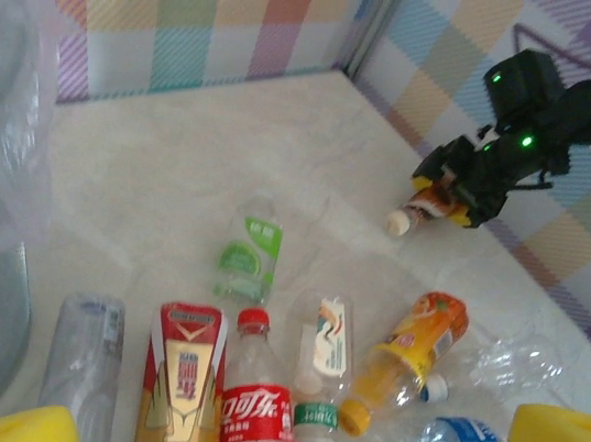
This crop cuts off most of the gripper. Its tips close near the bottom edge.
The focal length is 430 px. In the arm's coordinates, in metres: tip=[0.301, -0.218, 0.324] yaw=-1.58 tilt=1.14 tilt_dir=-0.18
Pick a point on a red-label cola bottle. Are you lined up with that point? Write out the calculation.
Red-label cola bottle: at (260, 412)
Where the gripper would land if lowered straight down: below the picture
Offset right in the picture ≈ 0.066 m
Offset up in the picture ≈ 0.088 m
Picture right, in the arm's axes = (cos(yaw), sin(yaw)) = (cos(-1.58), sin(-1.58)) = (-0.009, -1.000)
Picture up, in the arm's axes = (-sin(yaw), cos(yaw)) = (1.000, -0.009)
Move = offset right · picture right + offset up · picture up = 0.066 · (-0.009, -1.000) + 0.088 · (1.000, -0.009) = (0.087, -0.067) m
Target = tip + move = (0.301, -0.218) + (0.087, -0.067) = (0.388, -0.285) m
Length of the move = √(0.087² + (-0.067)²) = 0.110 m
Lined up (within 0.02 m)? 0.110 ≥ 0.02, so no
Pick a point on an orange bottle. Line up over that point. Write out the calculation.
Orange bottle: at (416, 346)
Where the gripper would land if lowered straight down: below the picture
Offset right in the picture ≈ 0.227 m
Offset up in the picture ≈ 0.171 m
Picture right, in the arm's axes = (cos(yaw), sin(yaw)) = (cos(-1.58), sin(-1.58)) = (-0.009, -1.000)
Picture up, in the arm's axes = (-sin(yaw), cos(yaw)) = (1.000, -0.009)
Move = offset right · picture right + offset up · picture up = 0.227 · (-0.009, -1.000) + 0.171 · (1.000, -0.009) = (0.169, -0.229) m
Target = tip + move = (0.301, -0.218) + (0.169, -0.229) = (0.470, -0.447) m
Length of the move = √(0.169² + (-0.229)²) = 0.285 m
Already lined up (within 0.02 m)? 0.285 ≥ 0.02, so no
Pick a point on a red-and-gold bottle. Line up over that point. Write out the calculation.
Red-and-gold bottle: at (181, 396)
Where the gripper would land if lowered straight down: below the picture
Offset right in the picture ≈ 0.002 m
Offset up in the picture ≈ 0.091 m
Picture right, in the arm's axes = (cos(yaw), sin(yaw)) = (cos(-1.58), sin(-1.58)) = (-0.009, -1.000)
Picture up, in the arm's axes = (-sin(yaw), cos(yaw)) = (1.000, -0.009)
Move = offset right · picture right + offset up · picture up = 0.002 · (-0.009, -1.000) + 0.091 · (1.000, -0.009) = (0.091, -0.003) m
Target = tip + move = (0.301, -0.218) + (0.091, -0.003) = (0.392, -0.221) m
Length of the move = √(0.091² + (-0.003)²) = 0.091 m
Already lined up (within 0.02 m)? 0.091 ≥ 0.02, so no
